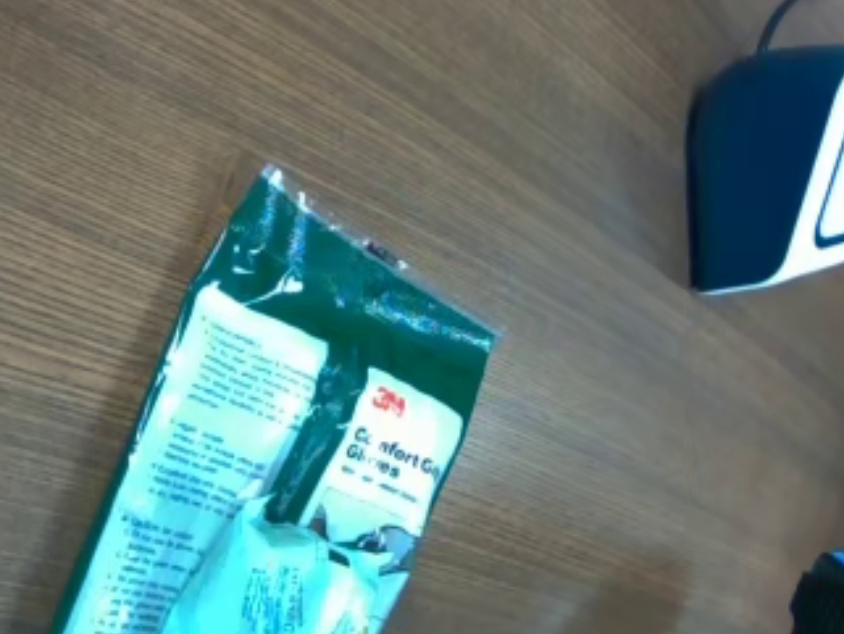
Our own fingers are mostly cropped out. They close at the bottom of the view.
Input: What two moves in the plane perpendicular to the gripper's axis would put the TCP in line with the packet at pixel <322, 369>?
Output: left by 0.4 in, then down by 3.2 in
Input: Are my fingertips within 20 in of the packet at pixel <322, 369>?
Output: yep
